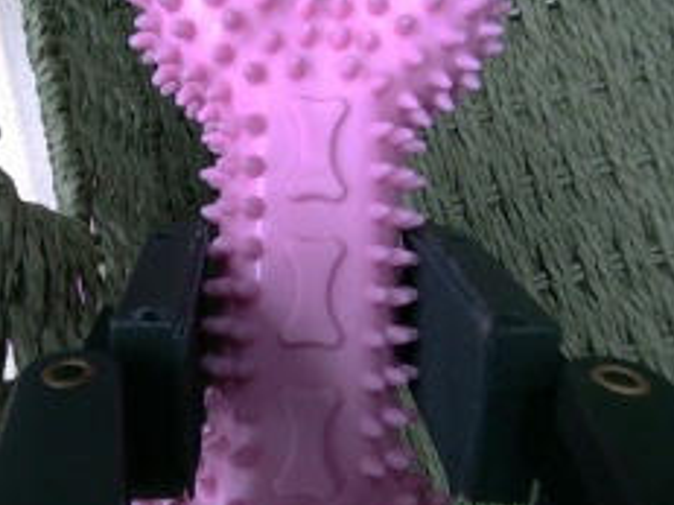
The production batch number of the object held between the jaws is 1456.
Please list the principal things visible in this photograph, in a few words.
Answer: Spiky pink bone toy, black gripper jaws, green woven furniture
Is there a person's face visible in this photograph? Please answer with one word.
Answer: No
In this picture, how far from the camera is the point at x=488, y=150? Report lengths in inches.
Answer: 7.6
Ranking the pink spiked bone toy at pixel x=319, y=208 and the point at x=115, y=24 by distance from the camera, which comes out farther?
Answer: point at x=115, y=24
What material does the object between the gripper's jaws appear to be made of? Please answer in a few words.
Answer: Rubber or soft plastic
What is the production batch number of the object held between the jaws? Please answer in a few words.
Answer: Batch number 1456
